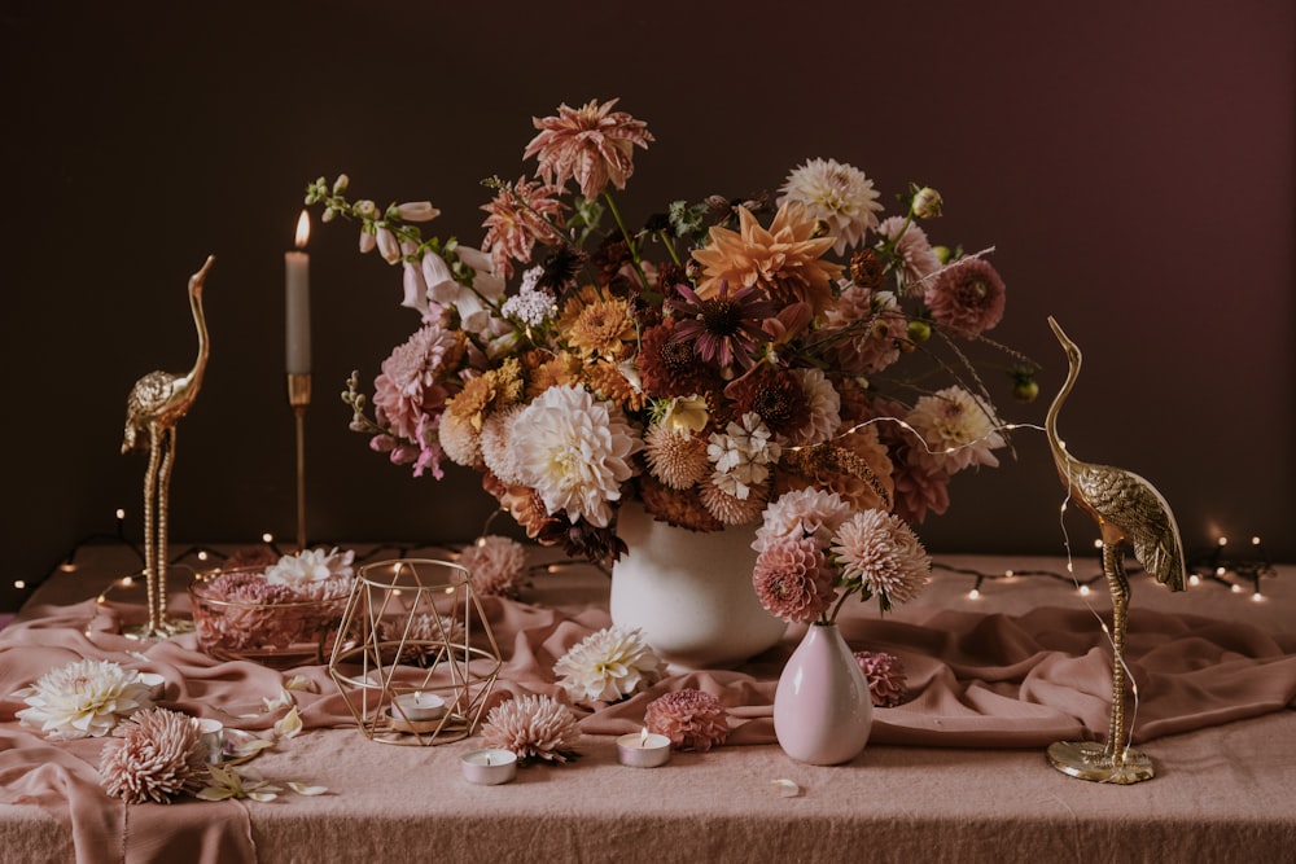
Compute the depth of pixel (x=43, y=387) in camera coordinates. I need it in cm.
I'd estimate 215 cm.
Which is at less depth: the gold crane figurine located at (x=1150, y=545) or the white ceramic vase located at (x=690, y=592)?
That's the gold crane figurine.
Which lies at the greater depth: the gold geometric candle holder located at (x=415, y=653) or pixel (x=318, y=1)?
Pixel (x=318, y=1) is the more distant one.
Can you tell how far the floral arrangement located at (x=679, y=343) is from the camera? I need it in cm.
150 cm or so.
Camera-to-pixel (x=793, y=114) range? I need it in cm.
That's 213 cm.
